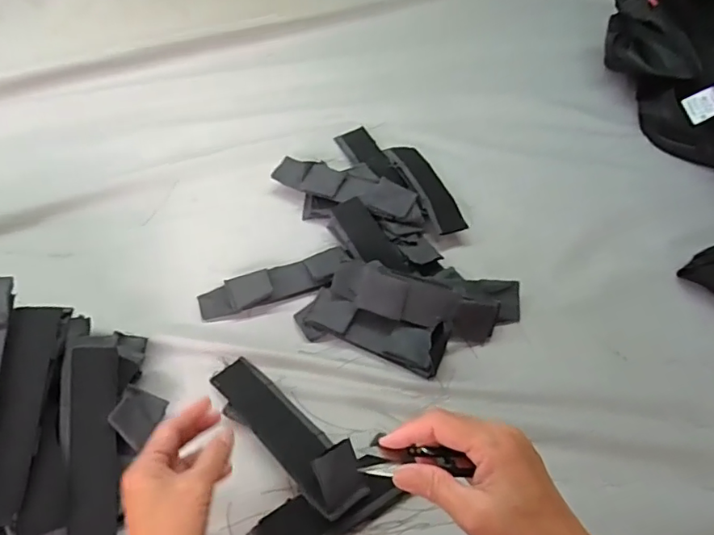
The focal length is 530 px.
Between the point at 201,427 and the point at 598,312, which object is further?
the point at 598,312

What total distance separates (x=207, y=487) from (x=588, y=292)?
17.94 inches

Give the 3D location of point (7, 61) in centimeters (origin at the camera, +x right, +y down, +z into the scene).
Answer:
(-64.7, -38.1, 97.5)

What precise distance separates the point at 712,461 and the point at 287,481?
0.422 metres

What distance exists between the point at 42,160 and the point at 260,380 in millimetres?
513

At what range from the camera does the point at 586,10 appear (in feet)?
3.069

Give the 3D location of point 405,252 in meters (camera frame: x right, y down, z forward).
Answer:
(0.057, -0.017, 0.627)

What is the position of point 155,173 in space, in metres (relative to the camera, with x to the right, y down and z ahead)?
(-0.288, -0.134, 0.751)

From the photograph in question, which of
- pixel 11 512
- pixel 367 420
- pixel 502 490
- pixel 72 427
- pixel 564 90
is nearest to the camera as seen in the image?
pixel 502 490

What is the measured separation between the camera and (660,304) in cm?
58.6

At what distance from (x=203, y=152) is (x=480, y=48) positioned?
0.545m

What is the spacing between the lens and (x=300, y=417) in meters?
0.506

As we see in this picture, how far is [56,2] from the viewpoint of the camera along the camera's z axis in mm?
1106

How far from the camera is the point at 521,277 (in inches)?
24.35

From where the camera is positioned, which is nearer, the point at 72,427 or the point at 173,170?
the point at 72,427

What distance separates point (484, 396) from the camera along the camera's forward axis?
0.539 m

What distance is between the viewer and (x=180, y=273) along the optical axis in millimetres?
634

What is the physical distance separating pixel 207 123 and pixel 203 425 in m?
0.549

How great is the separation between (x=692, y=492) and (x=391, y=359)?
1.078ft

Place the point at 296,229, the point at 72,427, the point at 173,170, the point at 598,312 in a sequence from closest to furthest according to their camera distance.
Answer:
the point at 72,427, the point at 598,312, the point at 296,229, the point at 173,170

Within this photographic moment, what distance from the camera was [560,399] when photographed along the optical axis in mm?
552

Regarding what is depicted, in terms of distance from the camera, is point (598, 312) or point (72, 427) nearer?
point (72, 427)

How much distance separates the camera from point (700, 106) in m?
0.695
